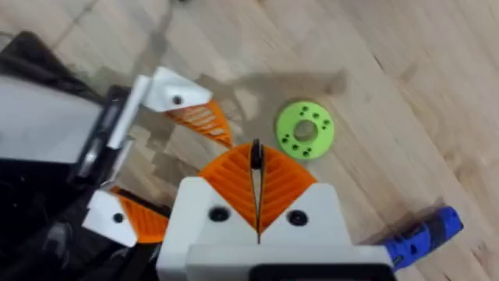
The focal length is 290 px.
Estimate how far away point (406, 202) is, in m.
0.49
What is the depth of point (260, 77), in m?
0.43
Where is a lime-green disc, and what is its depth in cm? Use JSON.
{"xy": [305, 129], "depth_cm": 45.2}
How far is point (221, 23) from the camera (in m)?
0.41
